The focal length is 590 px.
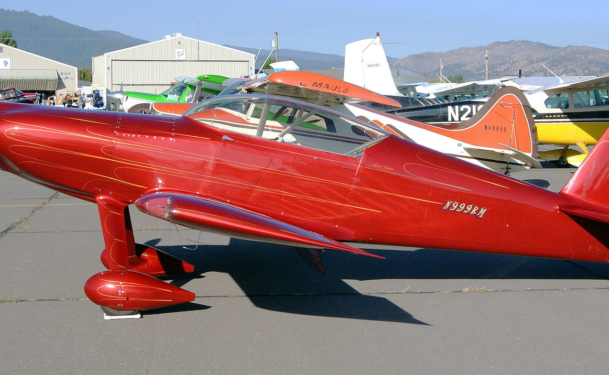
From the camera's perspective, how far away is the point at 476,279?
6012 millimetres

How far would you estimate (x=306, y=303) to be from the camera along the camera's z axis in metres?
5.24

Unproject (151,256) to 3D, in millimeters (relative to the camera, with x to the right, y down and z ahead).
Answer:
(-1538, 695, 5966)

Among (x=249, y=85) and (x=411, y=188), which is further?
(x=249, y=85)

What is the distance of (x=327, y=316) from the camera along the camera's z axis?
4.93m

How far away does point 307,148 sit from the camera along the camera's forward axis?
206 inches

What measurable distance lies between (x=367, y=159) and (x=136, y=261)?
2.32 metres

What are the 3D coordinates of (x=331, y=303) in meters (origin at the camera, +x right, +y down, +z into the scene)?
(0.24, 1.03, 5.25)

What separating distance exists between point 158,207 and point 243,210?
71 cm

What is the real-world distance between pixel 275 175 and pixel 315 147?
447 mm

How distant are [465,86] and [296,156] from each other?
2683cm

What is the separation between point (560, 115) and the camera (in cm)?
1540

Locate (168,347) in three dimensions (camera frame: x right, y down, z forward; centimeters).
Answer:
(-98, 116, 430)

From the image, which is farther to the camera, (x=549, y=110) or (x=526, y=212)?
(x=549, y=110)

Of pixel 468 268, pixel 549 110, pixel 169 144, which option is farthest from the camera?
pixel 549 110

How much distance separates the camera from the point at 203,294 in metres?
5.48

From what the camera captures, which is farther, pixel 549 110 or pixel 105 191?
pixel 549 110

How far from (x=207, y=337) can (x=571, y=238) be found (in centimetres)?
334

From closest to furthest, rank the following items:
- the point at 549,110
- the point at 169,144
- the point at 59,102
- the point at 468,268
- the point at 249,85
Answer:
1. the point at 169,144
2. the point at 468,268
3. the point at 249,85
4. the point at 549,110
5. the point at 59,102

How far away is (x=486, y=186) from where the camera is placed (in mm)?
5253

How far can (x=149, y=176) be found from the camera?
16.8ft

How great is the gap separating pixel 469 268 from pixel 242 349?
312 centimetres

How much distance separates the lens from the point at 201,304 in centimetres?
520
